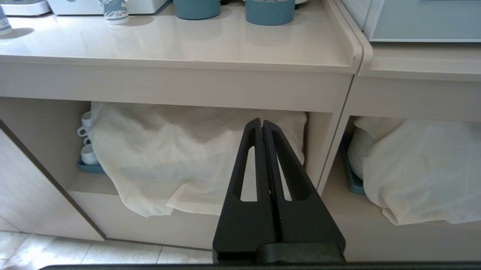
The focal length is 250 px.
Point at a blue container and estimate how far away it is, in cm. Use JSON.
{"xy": [268, 12], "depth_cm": 55.2}
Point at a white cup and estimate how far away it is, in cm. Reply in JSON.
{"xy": [89, 158], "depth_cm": 85.6}
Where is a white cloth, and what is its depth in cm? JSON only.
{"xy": [166, 146], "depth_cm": 76.1}
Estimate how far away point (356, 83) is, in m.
0.439
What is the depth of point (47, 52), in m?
0.481
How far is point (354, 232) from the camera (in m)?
0.799
